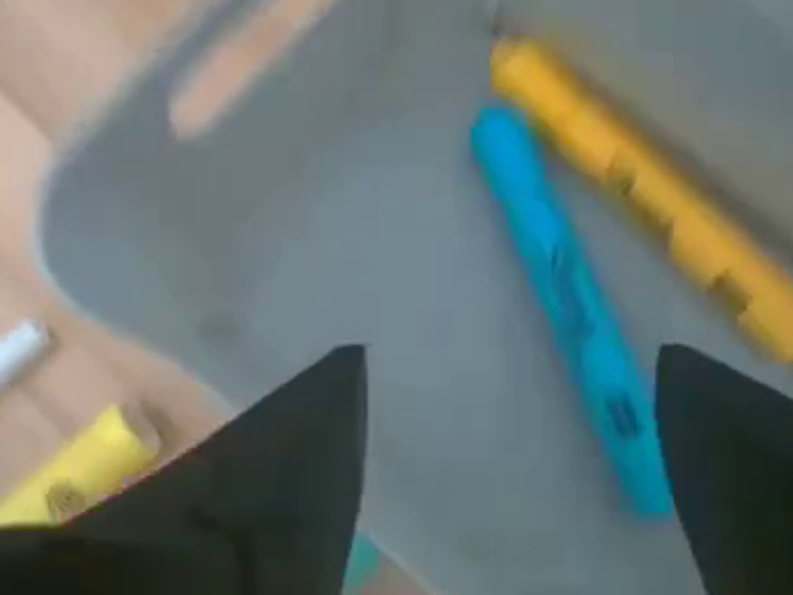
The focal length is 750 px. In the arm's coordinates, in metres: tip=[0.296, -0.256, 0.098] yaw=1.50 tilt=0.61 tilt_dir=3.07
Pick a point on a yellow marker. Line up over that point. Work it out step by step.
Yellow marker: at (658, 228)
Spot straight below the gripper: (484, 408)
Error right in the picture ≈ 0.051 m
Error up in the picture ≈ 0.051 m
Picture right, in the arm's axes = (cos(yaw), sin(yaw)) = (cos(1.50), sin(1.50)) = (0.071, 0.997)
Picture up, in the arm's axes = (-sin(yaw), cos(yaw)) = (-0.997, 0.071)
Move = error right × picture right + error up × picture up = 0.051 × (0.071, 0.997) + 0.051 × (-0.997, 0.071) = (-0.047, 0.054) m
Goal = tip + move = (0.296, -0.256) + (-0.047, 0.054) = (0.249, -0.202) m
Length of the move = √((-0.047)² + 0.054²) = 0.072 m
Lined up before the move (within 0.02 m)? 0.072 ≥ 0.02, so no
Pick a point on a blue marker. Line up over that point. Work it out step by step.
Blue marker: at (573, 306)
Spot straight below the gripper: (484, 408)
Error right in the picture ≈ 0.025 m
Error up in the picture ≈ 0.028 m
Picture right, in the arm's axes = (cos(yaw), sin(yaw)) = (cos(1.50), sin(1.50)) = (0.071, 0.997)
Picture up, in the arm's axes = (-sin(yaw), cos(yaw)) = (-0.997, 0.071)
Move = error right × picture right + error up × picture up = 0.025 × (0.071, 0.997) + 0.028 × (-0.997, 0.071) = (-0.026, 0.027) m
Goal = tip + move = (0.296, -0.256) + (-0.026, 0.027) = (0.270, -0.229) m
Length of the move = √((-0.026)² + 0.027²) = 0.037 m
Lined up before the move (within 0.02 m)? 0.037 ≥ 0.02, so no
